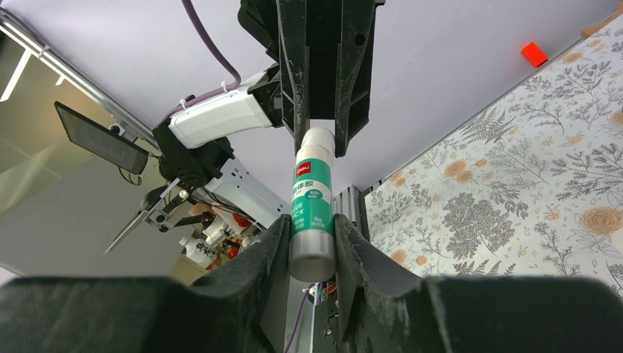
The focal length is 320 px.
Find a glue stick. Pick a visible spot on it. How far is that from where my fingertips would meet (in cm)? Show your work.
Where the fingertips would meet: at (312, 219), depth ~ 14.9 cm
Glue stick: at (312, 240), depth ~ 12.3 cm
Ahead = object depth - fingertip depth = 12.3 - 14.9 = -2.6 cm
Right of the fingertips ~ 0.0 cm
Down from the fingertips ~ 0.5 cm
Straight-line distance = sqrt(ahead**2 + right**2 + down**2) = sqrt((-2.6)**2 + 0.0**2 + 0.5**2) = 2.6 cm
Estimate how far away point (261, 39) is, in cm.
33.0
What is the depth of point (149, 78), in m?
0.795
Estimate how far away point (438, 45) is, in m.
0.722
